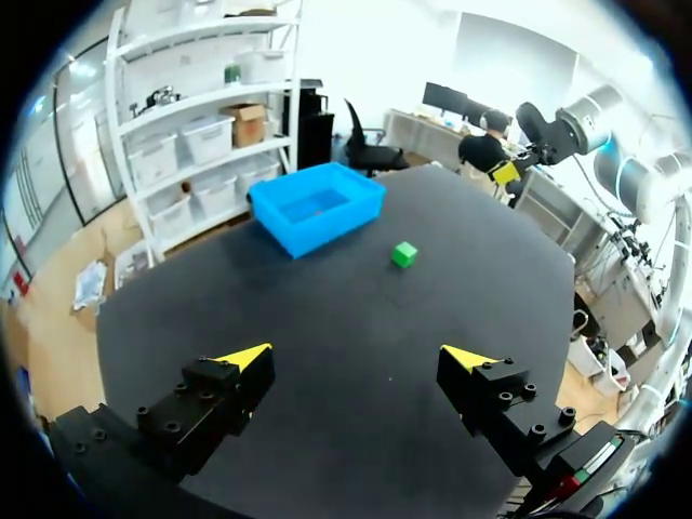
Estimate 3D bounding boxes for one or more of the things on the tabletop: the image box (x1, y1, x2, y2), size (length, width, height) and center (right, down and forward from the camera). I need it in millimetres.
- green cube: [391, 241, 417, 268]; [36, 31, 27]; [103, -5, 396] mm

